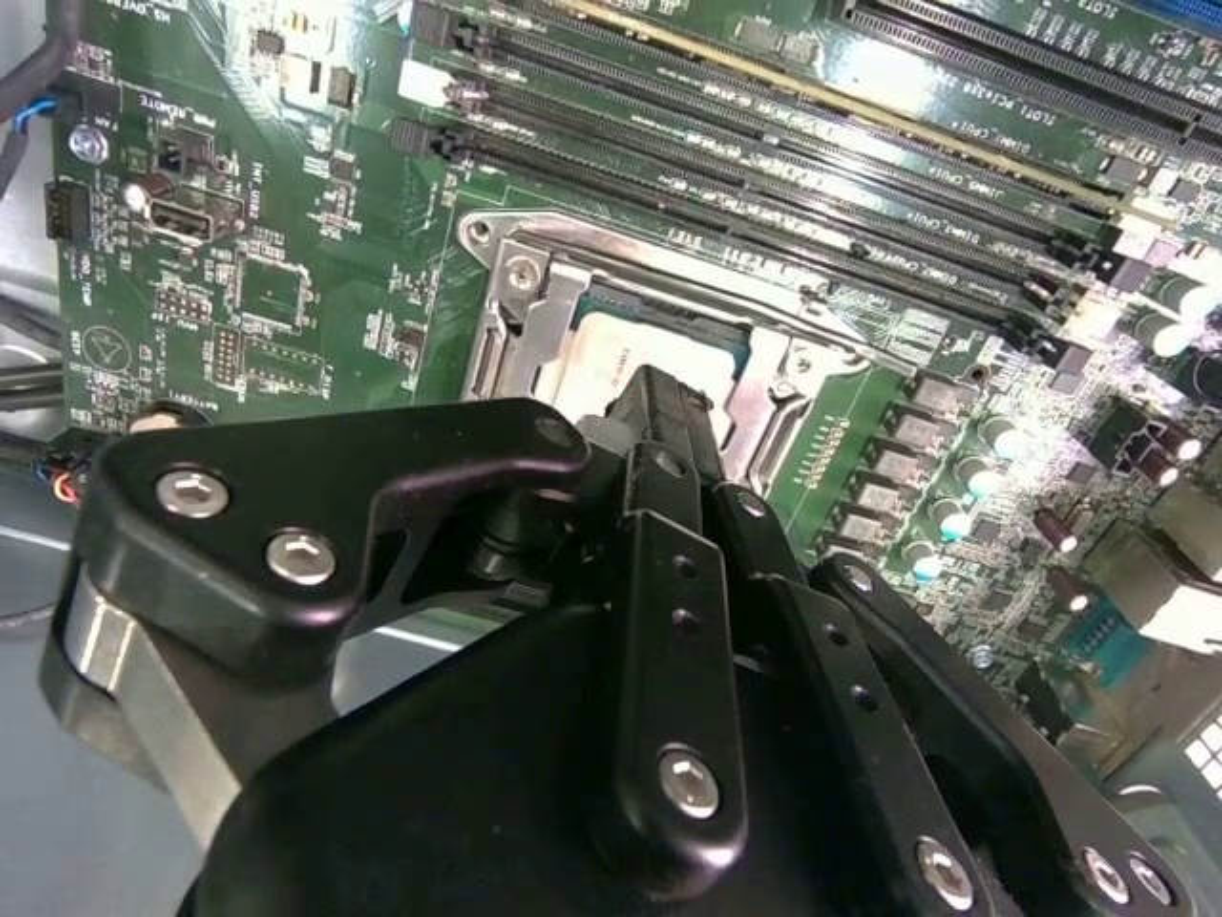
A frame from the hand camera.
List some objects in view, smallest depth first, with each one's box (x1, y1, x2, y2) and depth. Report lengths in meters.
metal CPU socket bracket: [458, 212, 886, 495]; 0.174 m
green computer motherboard: [48, 0, 1222, 690]; 0.177 m

